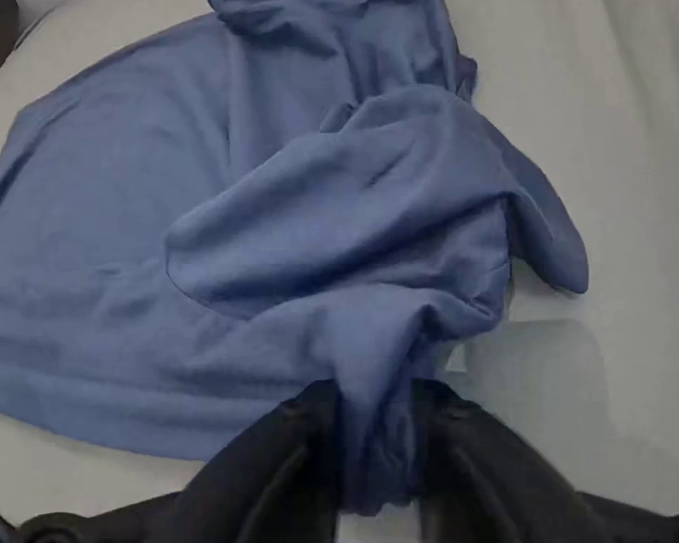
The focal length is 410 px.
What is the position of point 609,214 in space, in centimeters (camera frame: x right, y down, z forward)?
(12.3, -2.3, 15.7)

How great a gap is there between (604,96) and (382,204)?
157 millimetres

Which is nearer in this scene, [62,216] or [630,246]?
[630,246]

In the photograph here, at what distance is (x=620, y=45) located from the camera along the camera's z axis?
0.189 m

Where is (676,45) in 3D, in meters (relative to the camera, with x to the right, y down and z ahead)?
(0.220, -0.142, 0.174)

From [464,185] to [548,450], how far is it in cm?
10.3

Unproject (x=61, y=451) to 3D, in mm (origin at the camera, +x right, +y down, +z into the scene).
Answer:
(-175, 117, 205)

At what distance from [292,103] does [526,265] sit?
0.174 m

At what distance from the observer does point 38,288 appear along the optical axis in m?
0.254

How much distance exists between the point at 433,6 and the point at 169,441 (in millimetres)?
307

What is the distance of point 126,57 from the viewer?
1.288ft

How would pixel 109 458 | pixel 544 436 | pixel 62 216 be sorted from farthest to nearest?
pixel 62 216 > pixel 109 458 > pixel 544 436

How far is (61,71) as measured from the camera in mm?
510

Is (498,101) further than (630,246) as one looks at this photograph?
Yes

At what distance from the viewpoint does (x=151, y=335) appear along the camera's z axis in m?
0.201

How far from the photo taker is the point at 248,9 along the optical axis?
0.269 m

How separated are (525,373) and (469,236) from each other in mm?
61

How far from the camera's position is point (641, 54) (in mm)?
181

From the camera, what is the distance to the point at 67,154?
339 millimetres

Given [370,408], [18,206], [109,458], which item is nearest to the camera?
[370,408]

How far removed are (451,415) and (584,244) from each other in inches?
4.51

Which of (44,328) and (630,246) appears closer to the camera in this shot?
(630,246)

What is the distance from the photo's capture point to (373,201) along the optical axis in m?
0.141
